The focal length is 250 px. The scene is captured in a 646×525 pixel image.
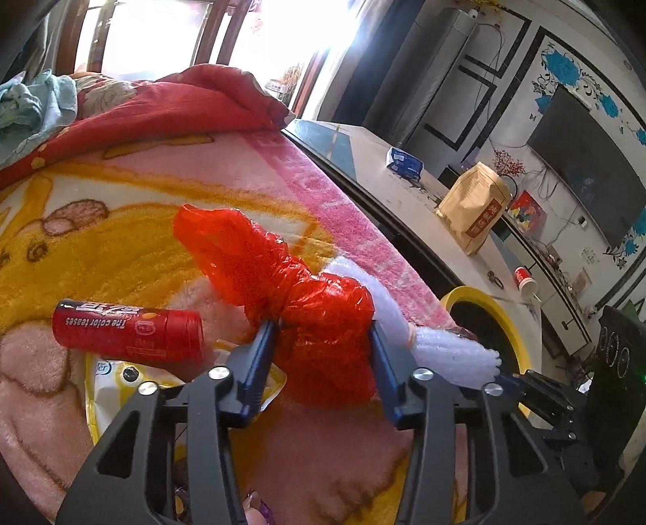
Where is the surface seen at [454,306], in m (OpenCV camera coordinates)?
(0.226, 0.070, 0.378)

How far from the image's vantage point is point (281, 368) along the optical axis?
11.2 centimetres

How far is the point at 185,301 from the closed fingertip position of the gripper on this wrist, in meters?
0.091

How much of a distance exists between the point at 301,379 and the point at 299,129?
3.133 ft

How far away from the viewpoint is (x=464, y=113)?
1.643 m

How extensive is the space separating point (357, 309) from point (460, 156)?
2.371 m

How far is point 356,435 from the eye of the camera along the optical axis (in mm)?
128

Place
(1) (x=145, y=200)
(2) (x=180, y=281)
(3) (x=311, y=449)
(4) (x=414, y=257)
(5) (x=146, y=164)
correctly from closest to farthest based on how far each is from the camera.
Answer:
1. (3) (x=311, y=449)
2. (2) (x=180, y=281)
3. (1) (x=145, y=200)
4. (5) (x=146, y=164)
5. (4) (x=414, y=257)

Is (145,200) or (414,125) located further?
(414,125)

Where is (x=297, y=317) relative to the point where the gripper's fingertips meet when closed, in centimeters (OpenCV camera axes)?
(-1.0, -1.2, -2.5)

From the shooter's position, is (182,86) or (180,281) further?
(182,86)

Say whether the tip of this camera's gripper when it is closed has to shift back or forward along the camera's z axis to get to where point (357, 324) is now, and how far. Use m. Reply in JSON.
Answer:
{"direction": "back", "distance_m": 0.024}

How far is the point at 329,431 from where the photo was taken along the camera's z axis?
0.125 m

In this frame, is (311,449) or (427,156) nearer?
(311,449)

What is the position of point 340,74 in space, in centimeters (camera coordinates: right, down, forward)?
(12.4, -128.4, 130.7)

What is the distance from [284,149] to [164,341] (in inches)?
12.88

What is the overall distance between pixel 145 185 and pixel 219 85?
0.840 ft

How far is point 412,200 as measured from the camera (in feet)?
2.533

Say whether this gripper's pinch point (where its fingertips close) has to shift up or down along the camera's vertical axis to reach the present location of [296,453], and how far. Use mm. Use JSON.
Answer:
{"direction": "down", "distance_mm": 71}

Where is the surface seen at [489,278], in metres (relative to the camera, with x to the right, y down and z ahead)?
(0.523, 0.040, 0.648)

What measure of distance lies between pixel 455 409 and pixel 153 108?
41.8 centimetres

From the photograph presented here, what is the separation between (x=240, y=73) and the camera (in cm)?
29.8

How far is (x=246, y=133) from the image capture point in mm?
342

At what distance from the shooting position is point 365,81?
57.05 inches

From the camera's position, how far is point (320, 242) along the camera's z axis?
234 mm

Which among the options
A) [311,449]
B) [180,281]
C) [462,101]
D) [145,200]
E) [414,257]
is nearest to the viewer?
[311,449]

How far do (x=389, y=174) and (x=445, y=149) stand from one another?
1581 millimetres
